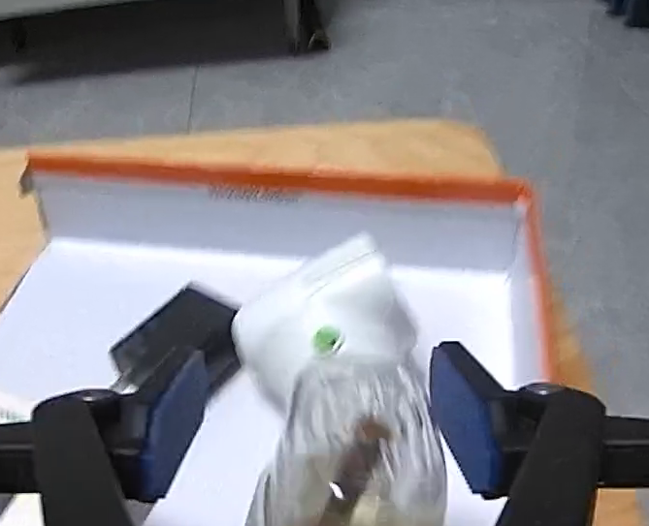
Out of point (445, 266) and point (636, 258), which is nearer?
point (445, 266)

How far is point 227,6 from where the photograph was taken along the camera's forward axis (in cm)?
142.8

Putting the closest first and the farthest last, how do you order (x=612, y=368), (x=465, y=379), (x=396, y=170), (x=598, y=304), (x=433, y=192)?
(x=465, y=379) < (x=433, y=192) < (x=396, y=170) < (x=612, y=368) < (x=598, y=304)

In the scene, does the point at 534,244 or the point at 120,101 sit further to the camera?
the point at 120,101

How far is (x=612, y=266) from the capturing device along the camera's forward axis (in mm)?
812

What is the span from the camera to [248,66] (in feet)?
4.03

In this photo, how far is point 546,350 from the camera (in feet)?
0.68

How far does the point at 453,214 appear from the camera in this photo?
272 mm

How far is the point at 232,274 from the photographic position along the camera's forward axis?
0.29m

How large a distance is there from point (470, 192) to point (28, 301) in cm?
18.5

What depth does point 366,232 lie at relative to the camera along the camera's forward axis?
28.4 centimetres

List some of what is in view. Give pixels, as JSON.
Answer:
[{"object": "clear jar", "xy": [353, 487]}]

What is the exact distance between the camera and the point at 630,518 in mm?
206

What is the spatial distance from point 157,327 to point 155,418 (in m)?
0.15

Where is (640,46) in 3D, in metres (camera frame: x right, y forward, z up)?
(0.617, 1.264, 0.409)

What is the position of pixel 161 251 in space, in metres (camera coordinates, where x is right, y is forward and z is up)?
(-0.070, 0.305, 0.004)

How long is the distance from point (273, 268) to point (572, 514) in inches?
9.24

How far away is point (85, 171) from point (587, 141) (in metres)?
0.89
